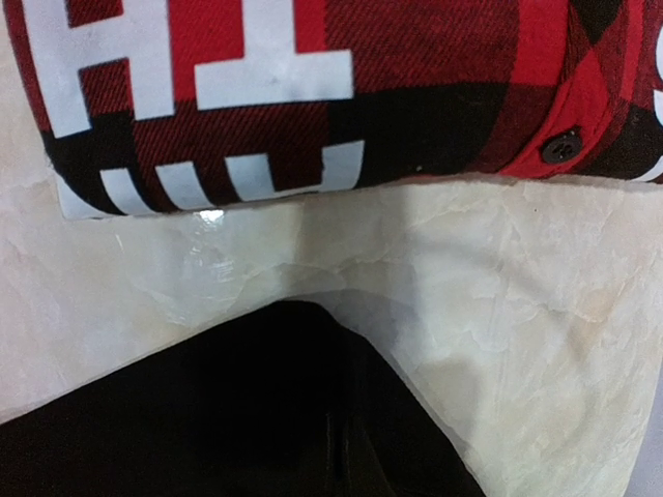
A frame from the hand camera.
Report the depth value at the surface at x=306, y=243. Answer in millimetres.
118 millimetres
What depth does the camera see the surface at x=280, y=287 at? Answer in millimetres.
118 millimetres
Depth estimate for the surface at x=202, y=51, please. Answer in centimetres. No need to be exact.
5 centimetres
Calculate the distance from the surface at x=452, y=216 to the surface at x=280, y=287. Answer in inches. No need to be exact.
3 inches
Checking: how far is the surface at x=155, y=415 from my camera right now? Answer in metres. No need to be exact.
0.10 metres
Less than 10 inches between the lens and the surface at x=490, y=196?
yes
